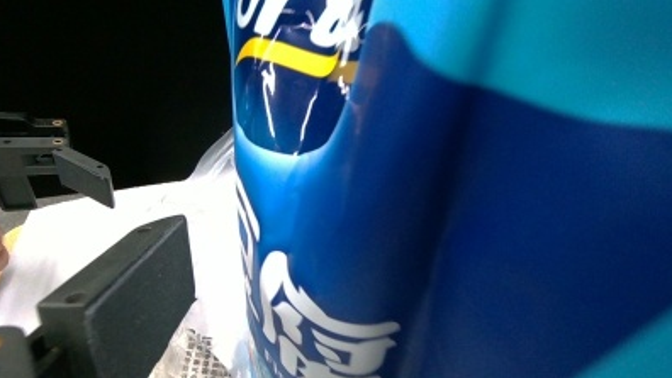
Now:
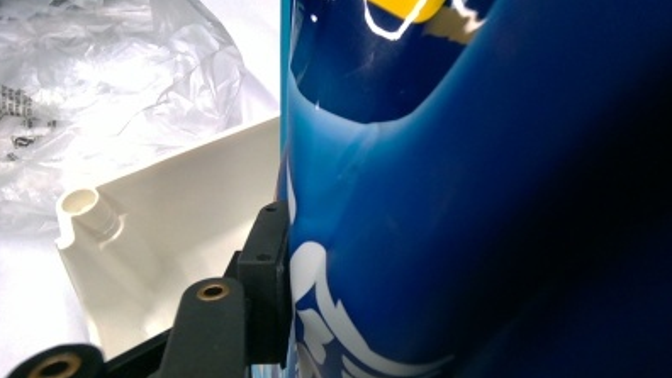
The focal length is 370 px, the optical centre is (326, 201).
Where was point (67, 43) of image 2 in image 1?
hidden
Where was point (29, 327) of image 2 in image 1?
out of view
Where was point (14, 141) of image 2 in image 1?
out of view
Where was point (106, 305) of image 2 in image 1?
out of view
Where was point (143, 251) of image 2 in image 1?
out of view
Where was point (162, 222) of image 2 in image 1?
out of view
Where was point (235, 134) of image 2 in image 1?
out of view
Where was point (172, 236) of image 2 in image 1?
out of view
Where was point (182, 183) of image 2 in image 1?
out of view
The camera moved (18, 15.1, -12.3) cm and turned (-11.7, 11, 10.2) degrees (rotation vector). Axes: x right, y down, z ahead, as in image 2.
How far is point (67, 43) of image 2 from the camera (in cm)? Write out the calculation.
Match in image 1: hidden, so can't triangulate
Depth by eye ≈ 38.5 cm
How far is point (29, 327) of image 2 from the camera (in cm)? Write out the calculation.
Match in image 1: out of view, so can't triangulate
Depth by eye ≈ 21.9 cm
